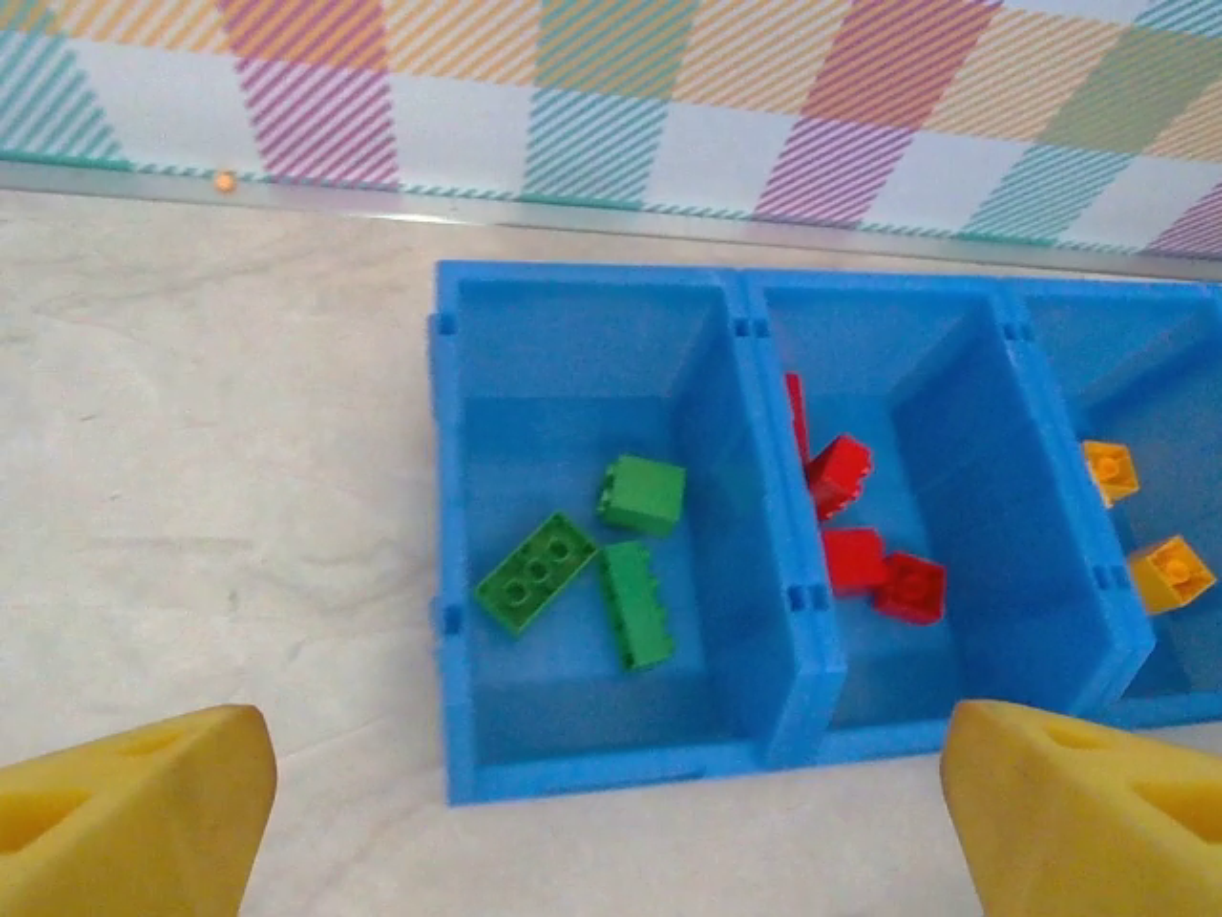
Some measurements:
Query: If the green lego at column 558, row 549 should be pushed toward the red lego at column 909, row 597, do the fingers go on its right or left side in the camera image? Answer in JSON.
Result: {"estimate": "left"}
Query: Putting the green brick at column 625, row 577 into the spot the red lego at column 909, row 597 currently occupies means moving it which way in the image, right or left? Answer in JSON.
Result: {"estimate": "right"}
